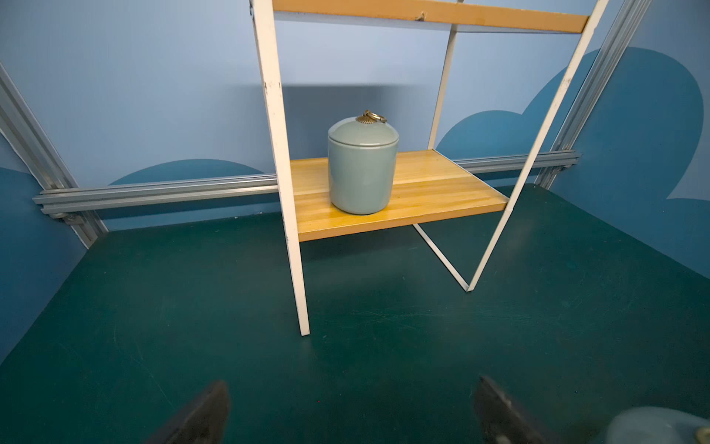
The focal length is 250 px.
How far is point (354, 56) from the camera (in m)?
0.479
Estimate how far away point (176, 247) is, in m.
0.453
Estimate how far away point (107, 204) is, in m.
0.456
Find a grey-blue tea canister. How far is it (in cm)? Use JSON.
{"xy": [363, 141], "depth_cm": 23.0}
